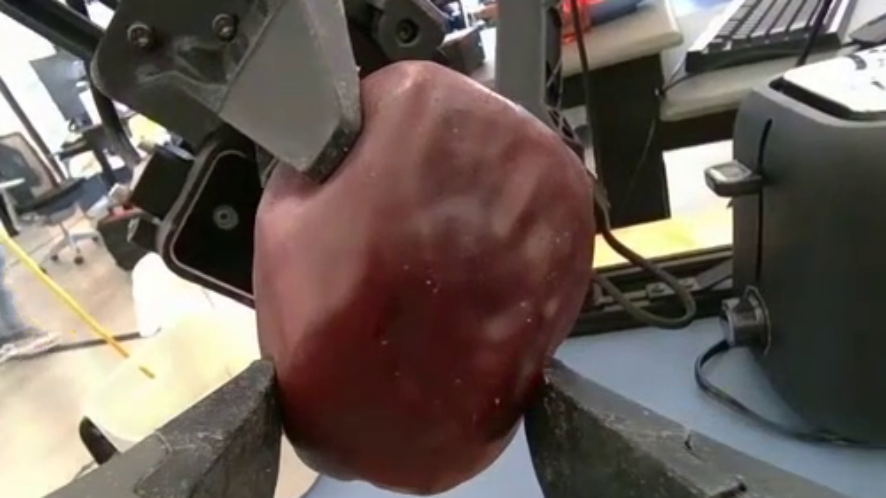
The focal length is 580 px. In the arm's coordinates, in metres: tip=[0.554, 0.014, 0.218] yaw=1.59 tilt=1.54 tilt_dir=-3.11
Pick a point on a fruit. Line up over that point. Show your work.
Fruit: at (422, 298)
Spot straight below the gripper: (417, 385)
Error right in the image ≈ 0.007 m
Error up in the image ≈ -0.009 m (measured parallel to the ground, though from here the point appears above the landing spot)
Image right, in the arm's axes = (cos(yaw), sin(yaw)) = (cos(1.59), sin(1.59)) = (-0.019, 1.000)
Image up, in the arm's axes = (-sin(yaw), cos(yaw)) = (-1.000, -0.019)
Move = error right * image right + error up * image up = 0.007 * (-0.019, 1.000) + (-0.009) * (-1.000, -0.019) = (0.009, 0.007) m
New position = tip + move = (0.554, 0.014) + (0.009, 0.007) = (0.563, 0.021) m
Length of the move = sqrt(0.009^2 + 0.007^2) = 0.011 m
Lined up already (within 0.02 m)? 0.011 < 0.02, so yes
